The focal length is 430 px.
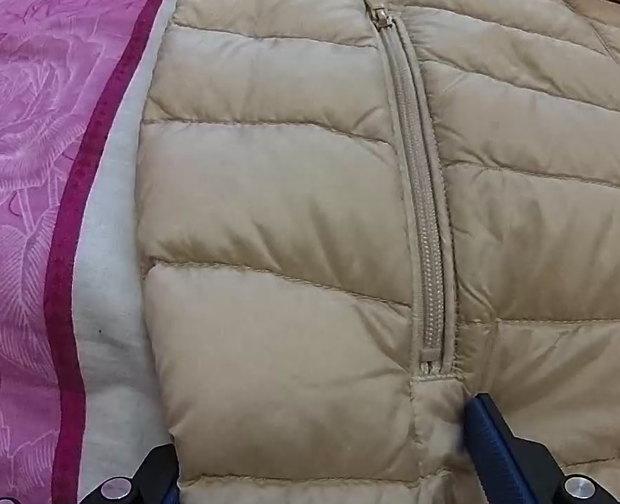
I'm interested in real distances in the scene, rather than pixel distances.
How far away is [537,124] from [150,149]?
12.7cm

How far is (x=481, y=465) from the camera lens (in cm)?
8.5

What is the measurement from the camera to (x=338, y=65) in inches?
5.40

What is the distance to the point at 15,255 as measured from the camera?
104mm

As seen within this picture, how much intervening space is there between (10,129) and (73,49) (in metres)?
0.048

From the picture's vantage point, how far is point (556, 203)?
11.4cm

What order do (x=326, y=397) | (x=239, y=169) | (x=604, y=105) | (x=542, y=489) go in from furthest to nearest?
(x=604, y=105), (x=239, y=169), (x=326, y=397), (x=542, y=489)

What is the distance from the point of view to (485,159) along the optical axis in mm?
122

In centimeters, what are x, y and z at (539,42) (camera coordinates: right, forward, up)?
(10.1, 15.9, 10.0)

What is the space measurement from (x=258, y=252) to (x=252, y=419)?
0.130 ft

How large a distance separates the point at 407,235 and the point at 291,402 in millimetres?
52

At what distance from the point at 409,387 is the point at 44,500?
111mm

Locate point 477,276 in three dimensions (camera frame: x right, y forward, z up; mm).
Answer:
(44, 107, -6)

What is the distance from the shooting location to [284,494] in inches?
3.30

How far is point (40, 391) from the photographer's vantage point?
101mm

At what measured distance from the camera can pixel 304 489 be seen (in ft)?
0.279

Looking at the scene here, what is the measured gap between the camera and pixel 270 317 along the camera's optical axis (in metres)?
0.098

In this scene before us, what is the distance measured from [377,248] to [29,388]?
10.7 centimetres

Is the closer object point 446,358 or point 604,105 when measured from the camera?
point 446,358

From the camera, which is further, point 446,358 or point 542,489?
point 446,358

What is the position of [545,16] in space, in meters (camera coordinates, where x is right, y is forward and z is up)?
(0.117, 0.172, 0.127)

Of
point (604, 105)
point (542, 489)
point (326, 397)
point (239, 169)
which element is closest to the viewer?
point (542, 489)

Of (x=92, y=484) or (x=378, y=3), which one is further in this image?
(x=378, y=3)
